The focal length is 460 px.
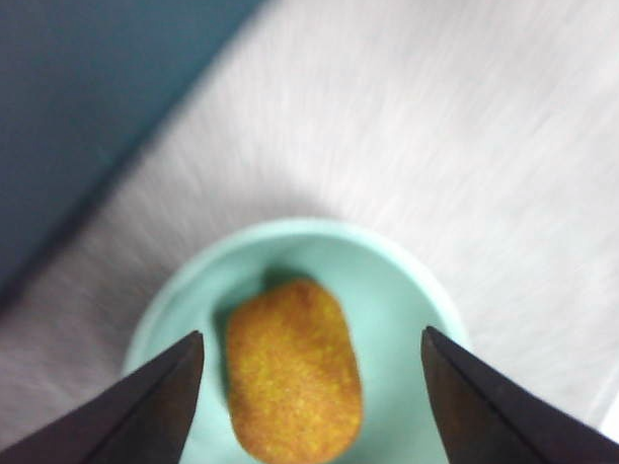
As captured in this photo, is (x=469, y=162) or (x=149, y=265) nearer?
(x=149, y=265)

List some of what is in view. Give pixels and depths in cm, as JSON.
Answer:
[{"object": "small orange-brown oval fruit", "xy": [294, 373], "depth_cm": 16.6}]

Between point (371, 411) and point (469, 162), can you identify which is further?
point (469, 162)

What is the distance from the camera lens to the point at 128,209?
21.1cm

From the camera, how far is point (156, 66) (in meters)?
0.217

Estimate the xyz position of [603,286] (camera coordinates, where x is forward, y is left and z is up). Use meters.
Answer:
(0.236, -0.151, -0.028)

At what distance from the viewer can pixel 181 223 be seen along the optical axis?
0.214 metres

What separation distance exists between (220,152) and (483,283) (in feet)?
0.473

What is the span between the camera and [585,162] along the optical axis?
245 millimetres

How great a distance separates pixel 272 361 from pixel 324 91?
0.136m

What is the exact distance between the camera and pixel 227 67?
226 millimetres

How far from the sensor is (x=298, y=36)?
0.232 m

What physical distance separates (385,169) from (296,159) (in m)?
0.045

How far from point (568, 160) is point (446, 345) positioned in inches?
7.23

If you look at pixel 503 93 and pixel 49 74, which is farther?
pixel 503 93

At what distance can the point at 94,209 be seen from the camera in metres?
0.209

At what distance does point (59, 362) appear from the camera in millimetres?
199

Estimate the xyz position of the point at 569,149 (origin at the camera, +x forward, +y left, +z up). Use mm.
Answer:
(245, -139, 44)
